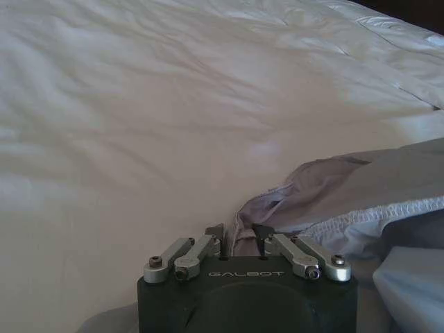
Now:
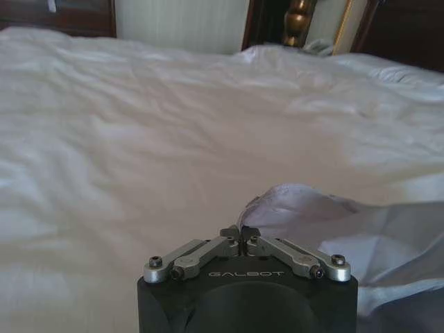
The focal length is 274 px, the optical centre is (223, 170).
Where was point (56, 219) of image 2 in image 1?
[15, 123]
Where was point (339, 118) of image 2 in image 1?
[330, 57]
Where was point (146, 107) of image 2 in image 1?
[120, 19]
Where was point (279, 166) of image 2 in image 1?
[273, 95]
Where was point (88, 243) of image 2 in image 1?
[59, 150]
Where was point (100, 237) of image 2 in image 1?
[75, 146]
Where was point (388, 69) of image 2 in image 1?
[376, 17]
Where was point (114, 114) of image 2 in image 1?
[82, 21]
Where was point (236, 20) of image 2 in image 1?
out of view
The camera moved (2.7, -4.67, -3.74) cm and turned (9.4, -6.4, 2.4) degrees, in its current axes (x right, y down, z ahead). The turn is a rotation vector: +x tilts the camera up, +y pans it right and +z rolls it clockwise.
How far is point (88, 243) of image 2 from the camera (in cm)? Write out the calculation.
Same point in image 1: (59, 150)
Lens distortion: small
Corrected for the turn = (59, 150) rotated by (-9.4, 6.4, -2.4) degrees = (98, 201)
Shift in y = 201 - 243 = -42 px
Pixels from centre = 201 - 170 = 31 px
Depth = (focal length * move down - pixels from centre * move ahead) / shift = (274 * (-4.67) - 31 * (-3.74)) / (-42) = (-1279.58 - (-115.94)) / (-42) = -1163.64 / (-42) = 27.7 cm
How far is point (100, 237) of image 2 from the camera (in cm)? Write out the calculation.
Same point in image 1: (75, 146)
Lens distortion: small
Corrected for the turn = (75, 146) rotated by (-9.4, 6.4, -2.4) degrees = (112, 196)
Shift in y = 196 - 237 = -41 px
Pixels from centre = 196 - 170 = 26 px
Depth = (focal length * move down - pixels from centre * move ahead) / shift = (274 * (-4.67) - 26 * (-3.74)) / (-41) = (-1279.58 - (-97.24)) / (-41) = -1182.34 / (-41) = 28.8 cm
